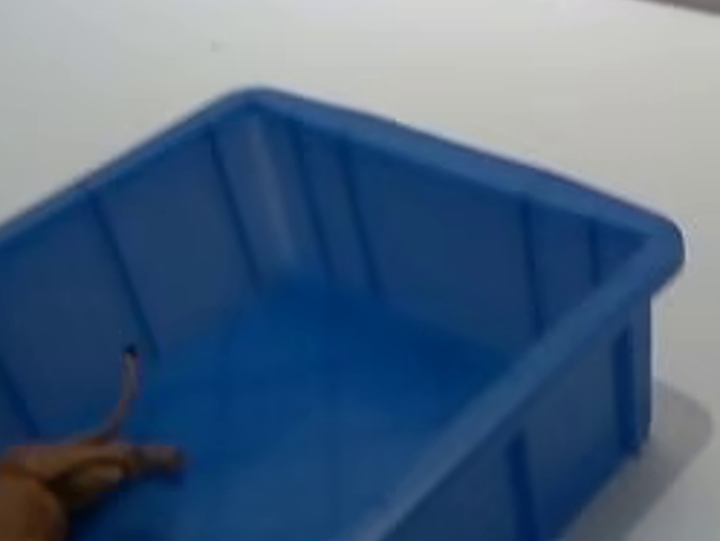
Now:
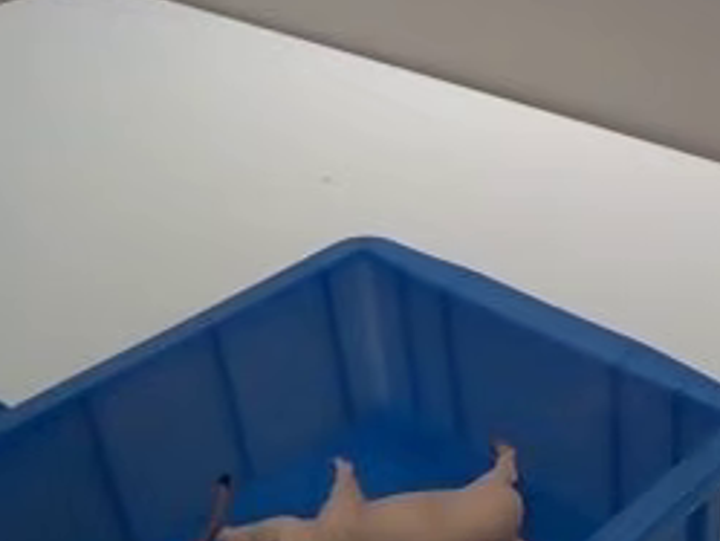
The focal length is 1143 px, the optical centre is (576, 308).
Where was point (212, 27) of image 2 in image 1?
out of view
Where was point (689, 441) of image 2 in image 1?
[608, 264]
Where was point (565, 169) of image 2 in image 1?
[468, 13]
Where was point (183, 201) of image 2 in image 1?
[63, 79]
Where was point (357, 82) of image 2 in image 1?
out of view
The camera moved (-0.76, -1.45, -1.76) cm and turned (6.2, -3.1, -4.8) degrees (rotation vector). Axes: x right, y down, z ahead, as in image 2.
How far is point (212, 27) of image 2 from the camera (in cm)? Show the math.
Same point in image 1: out of view, so can't triangulate
Estimated depth ≈ 81.3 cm
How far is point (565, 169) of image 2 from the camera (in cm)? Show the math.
Same point in image 1: (468, 13)
Lens distortion: small
Corrected for the turn = (468, 13) rotated by (-6.2, 3.1, 4.8) degrees = (551, 137)
Parallax in y = 137 − 169 = -32 px
Pixels from centre = 137 − 308 = -171 px
Depth = (focal length × move down − pixels from centre × move ahead) / parallax = (1143 × (-1.45) − (-171) × (-1.76)) / (-32) = (-1657.35 − 300.96) / (-32) = -1958.31 / (-32) = 61.2 cm
